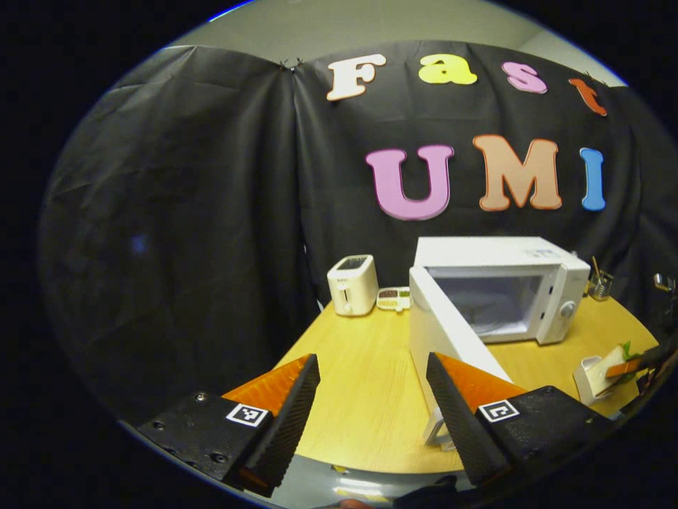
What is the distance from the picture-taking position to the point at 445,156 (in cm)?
62.7

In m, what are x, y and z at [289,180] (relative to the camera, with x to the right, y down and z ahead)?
(-0.191, -0.314, 0.800)

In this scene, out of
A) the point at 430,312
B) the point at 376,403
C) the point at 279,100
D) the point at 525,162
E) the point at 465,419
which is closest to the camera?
the point at 465,419

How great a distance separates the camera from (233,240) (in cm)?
62.9

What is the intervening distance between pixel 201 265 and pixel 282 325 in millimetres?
390

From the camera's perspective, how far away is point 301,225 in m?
0.878

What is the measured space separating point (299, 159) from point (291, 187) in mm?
139

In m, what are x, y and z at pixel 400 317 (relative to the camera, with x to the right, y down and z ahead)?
(0.174, 0.204, 0.607)

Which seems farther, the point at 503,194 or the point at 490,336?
the point at 503,194

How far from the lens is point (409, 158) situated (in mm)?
676

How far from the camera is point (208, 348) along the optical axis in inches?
20.72

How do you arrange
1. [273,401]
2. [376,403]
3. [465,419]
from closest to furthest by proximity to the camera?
[465,419] → [273,401] → [376,403]

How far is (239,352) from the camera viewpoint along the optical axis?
0.611m

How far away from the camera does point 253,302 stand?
679mm

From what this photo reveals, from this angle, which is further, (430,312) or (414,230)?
(414,230)

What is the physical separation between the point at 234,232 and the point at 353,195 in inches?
17.08

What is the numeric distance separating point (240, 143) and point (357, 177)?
439 millimetres

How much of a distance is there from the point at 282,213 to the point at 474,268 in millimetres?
657

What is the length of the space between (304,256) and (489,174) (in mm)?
769

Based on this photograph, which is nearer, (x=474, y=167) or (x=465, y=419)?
(x=465, y=419)

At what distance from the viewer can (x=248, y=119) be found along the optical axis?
625mm

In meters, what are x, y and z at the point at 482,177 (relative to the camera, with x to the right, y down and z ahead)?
(0.464, -0.295, 0.596)

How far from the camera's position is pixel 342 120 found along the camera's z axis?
28.24 inches
